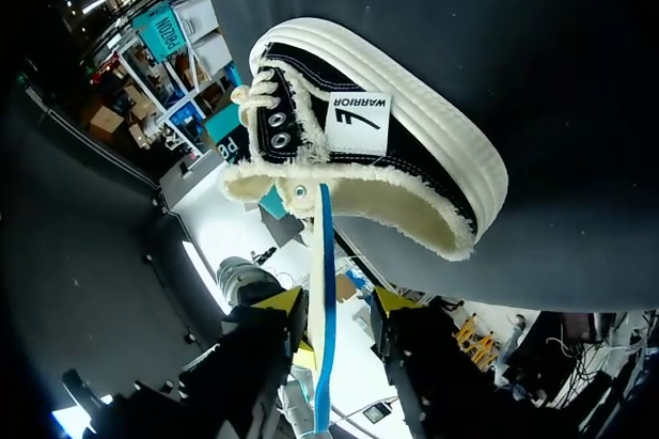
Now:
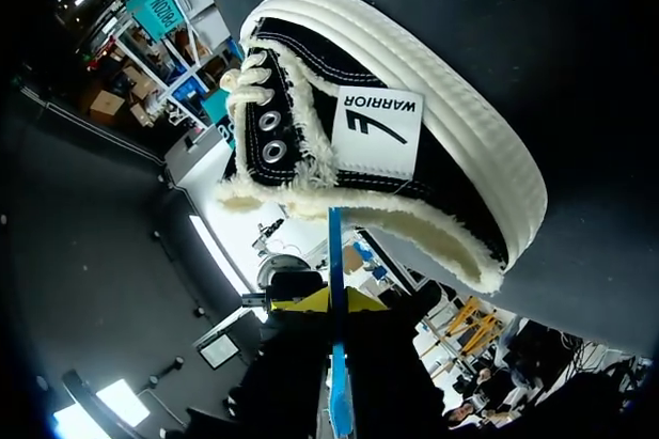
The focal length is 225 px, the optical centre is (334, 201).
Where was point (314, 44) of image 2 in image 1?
[312, 63]
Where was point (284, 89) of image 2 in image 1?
[289, 96]
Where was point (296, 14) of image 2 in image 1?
[298, 40]
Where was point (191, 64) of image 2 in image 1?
[190, 89]
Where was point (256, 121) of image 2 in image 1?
[266, 120]
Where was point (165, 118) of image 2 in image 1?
[161, 141]
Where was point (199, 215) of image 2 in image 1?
[191, 241]
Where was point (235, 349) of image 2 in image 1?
hidden
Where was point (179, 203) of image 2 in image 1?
[173, 229]
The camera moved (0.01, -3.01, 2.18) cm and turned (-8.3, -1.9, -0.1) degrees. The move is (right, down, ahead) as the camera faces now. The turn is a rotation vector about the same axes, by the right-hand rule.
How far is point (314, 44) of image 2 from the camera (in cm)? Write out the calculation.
In image 1: (312, 63)
Lens distortion: too large to triangulate
Estimated depth ≈ 9.5 cm
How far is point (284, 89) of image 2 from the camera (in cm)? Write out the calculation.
In image 1: (289, 96)
Lens distortion: too large to triangulate
Estimated depth ≈ 10.4 cm
